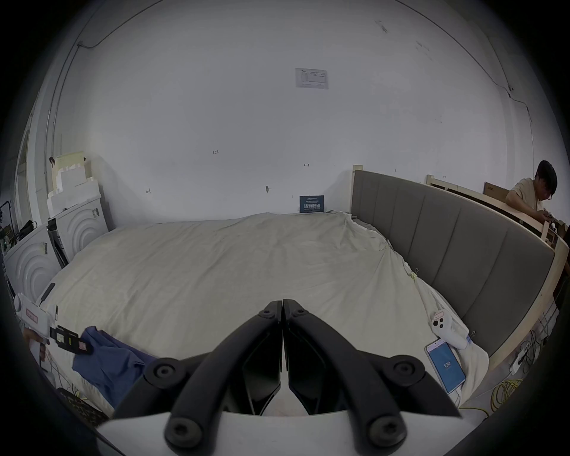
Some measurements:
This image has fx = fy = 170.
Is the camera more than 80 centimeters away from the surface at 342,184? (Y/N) Y
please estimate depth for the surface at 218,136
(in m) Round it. Around 0.96 meters.
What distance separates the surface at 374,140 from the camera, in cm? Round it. Roughly 103 centimeters.
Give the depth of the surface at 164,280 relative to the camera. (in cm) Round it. It's about 49 centimeters away.
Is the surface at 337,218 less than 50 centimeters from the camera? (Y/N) N
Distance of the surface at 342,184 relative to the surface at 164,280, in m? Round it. Around 1.19 meters.
